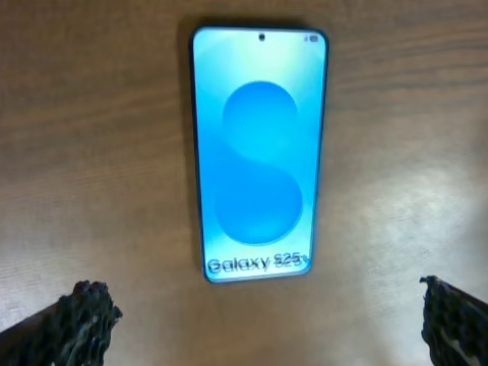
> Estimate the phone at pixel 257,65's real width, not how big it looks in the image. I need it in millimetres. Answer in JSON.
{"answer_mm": 73}
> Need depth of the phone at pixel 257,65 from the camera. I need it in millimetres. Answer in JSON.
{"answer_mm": 177}
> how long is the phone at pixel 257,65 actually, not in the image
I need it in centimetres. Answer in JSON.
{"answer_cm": 15.5}
